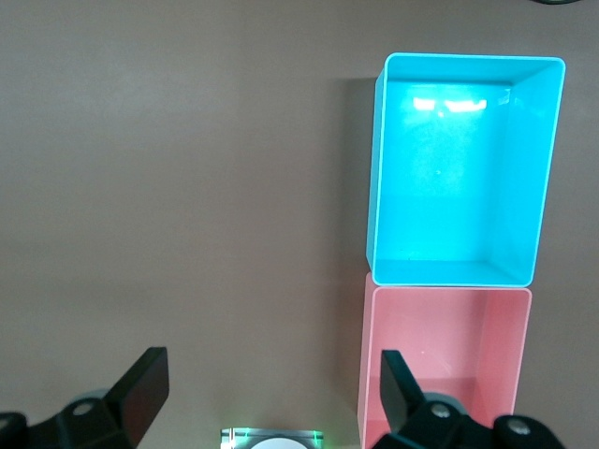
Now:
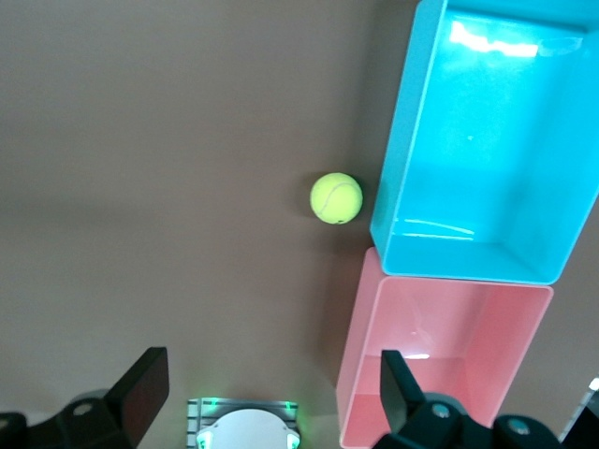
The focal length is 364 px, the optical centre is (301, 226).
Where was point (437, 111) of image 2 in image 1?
[406, 155]
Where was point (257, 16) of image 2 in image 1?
[260, 102]
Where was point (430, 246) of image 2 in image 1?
[419, 266]
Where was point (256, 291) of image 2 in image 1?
[276, 318]
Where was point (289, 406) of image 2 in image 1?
[316, 437]
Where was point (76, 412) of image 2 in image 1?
on the gripper
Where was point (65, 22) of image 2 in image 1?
[130, 122]
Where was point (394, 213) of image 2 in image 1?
[376, 233]
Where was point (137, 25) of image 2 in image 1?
[177, 118]
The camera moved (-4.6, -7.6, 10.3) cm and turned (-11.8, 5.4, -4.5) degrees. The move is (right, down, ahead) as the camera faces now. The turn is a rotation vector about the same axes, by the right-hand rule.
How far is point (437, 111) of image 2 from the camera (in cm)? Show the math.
Same point in image 1: (406, 155)
Lens distortion: small
With the camera's turn undone = (406, 155) rotated by (11.8, -5.4, 4.5) degrees = (383, 83)
Disparity in x = 383 − 437 = -54 px
Pixels from centre = 383 − 301 = 82 px
Depth = (focal length × move right − pixels from centre × move ahead) ÷ disparity = (364 × (-4.6) − 82 × 10.3) ÷ (-54) = (-1674.4 − 844.6) ÷ (-54) = -2519 ÷ (-54) = 46.6 cm
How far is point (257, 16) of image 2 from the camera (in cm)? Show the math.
Same point in image 1: (260, 102)
Lens distortion: small
With the camera's turn undone = (260, 102) rotated by (11.8, -5.4, 4.5) degrees = (233, 3)
Disparity in x = 233 − 257 = -24 px
Pixels from centre = 233 − 301 = -68 px
Depth = (focal length × move right − pixels from centre × move ahead) ÷ disparity = (364 × (-4.6) − (-68) × 10.3) ÷ (-24) = (-1674.4 − (-700.4)) ÷ (-24) = -974 ÷ (-24) = 40.6 cm
